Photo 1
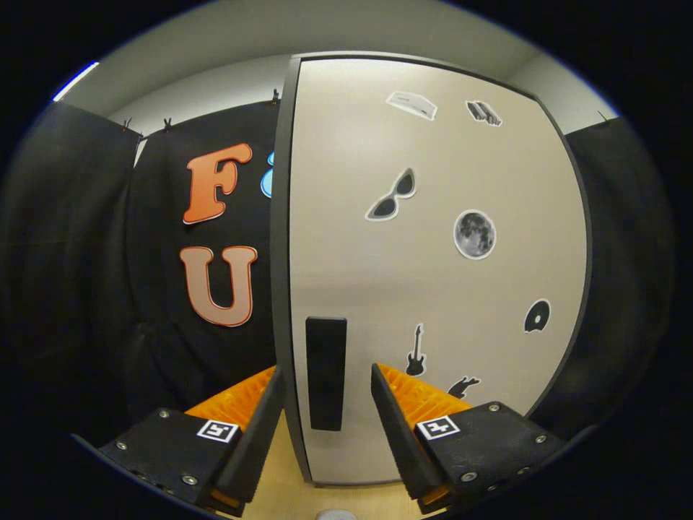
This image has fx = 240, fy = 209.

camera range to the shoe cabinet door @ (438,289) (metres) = 0.188
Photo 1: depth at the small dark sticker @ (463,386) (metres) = 0.192
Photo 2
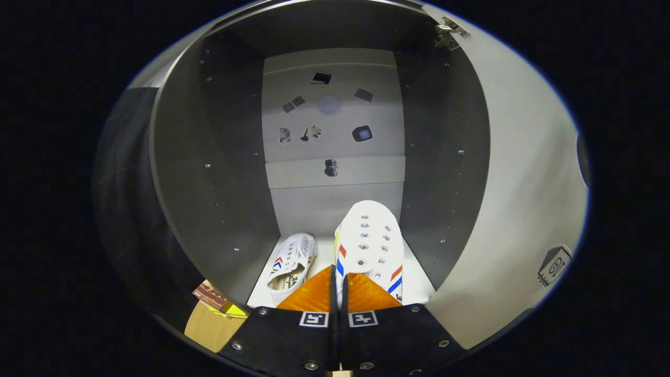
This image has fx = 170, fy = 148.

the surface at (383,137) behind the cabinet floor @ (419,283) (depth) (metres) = 0.118
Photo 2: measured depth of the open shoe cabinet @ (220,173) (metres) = 0.213
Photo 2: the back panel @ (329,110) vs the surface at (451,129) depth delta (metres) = 0.166
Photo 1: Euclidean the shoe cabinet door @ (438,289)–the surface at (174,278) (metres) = 0.857
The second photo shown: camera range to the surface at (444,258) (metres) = 0.216
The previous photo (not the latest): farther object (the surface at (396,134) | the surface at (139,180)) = surface at (139,180)
